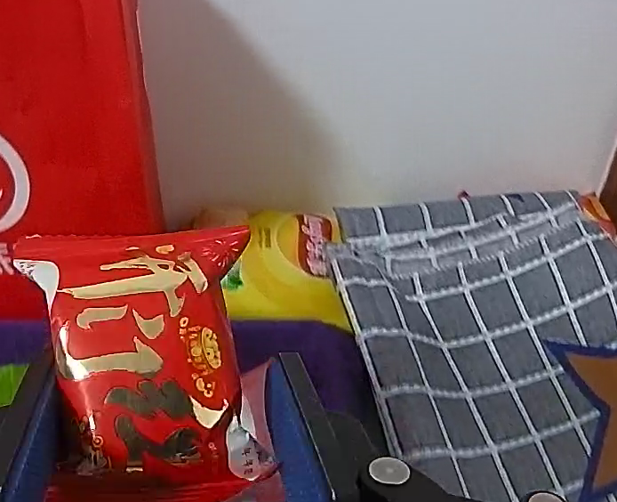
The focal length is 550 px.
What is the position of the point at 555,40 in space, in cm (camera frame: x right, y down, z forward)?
(22.2, -17.1, 41.4)

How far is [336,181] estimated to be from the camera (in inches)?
18.25

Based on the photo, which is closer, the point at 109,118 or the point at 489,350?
the point at 109,118

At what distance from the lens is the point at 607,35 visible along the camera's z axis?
0.418 meters

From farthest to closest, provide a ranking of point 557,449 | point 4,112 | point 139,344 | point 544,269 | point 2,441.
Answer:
point 544,269, point 557,449, point 4,112, point 139,344, point 2,441

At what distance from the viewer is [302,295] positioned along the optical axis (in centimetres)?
39.9

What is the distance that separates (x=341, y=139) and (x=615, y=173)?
311mm

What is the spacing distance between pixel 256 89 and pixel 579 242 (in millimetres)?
283

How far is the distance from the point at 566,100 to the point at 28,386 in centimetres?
49.6

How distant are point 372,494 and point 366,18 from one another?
1.191ft

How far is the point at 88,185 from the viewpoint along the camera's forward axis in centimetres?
29.2

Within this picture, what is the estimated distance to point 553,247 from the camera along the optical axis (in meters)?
0.412

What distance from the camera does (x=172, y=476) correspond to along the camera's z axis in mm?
99

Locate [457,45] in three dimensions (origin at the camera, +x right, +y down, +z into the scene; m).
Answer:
(0.125, -0.157, 0.403)

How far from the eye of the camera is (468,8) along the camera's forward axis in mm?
384

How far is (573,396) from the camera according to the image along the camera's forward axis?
355 mm

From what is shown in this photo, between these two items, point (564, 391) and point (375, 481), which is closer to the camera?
point (375, 481)

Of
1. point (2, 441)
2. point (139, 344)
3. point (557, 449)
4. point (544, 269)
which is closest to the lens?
point (2, 441)

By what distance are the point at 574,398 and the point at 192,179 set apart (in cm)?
34.4

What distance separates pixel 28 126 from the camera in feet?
0.857

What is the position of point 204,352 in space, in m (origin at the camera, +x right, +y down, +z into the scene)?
(-0.020, 0.020, 0.107)

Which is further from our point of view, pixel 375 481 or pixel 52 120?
pixel 52 120

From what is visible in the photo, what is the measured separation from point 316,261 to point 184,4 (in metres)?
0.211
